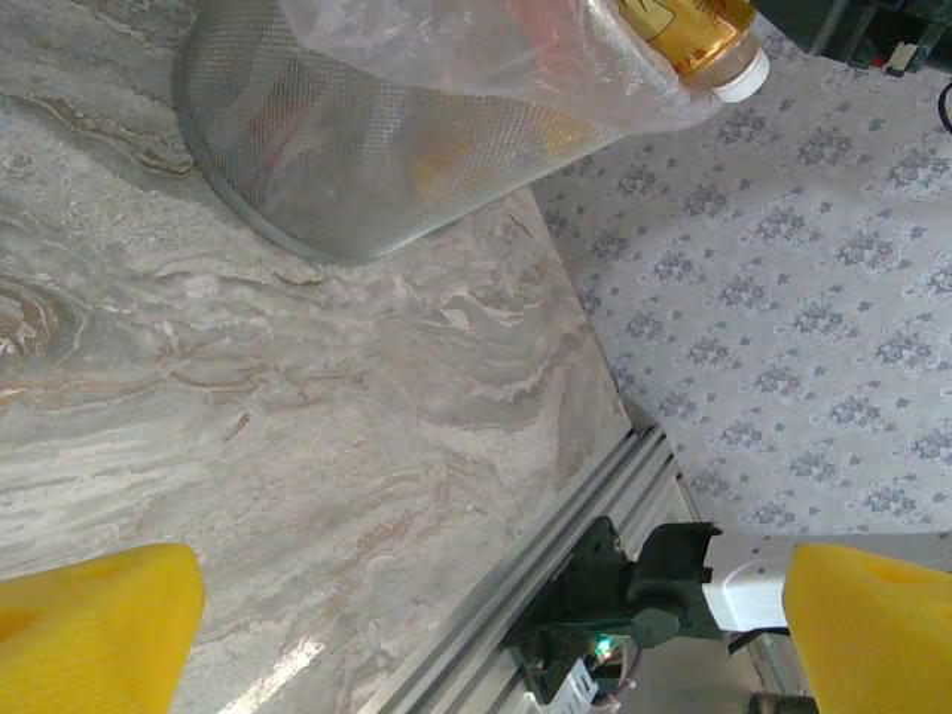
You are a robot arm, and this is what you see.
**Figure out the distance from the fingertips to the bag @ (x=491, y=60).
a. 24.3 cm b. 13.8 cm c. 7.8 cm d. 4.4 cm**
a

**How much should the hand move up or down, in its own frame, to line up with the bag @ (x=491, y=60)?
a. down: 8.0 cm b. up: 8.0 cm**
b

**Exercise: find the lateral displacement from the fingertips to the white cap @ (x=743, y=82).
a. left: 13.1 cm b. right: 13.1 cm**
b

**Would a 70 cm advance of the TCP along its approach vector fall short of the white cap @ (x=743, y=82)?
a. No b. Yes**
a

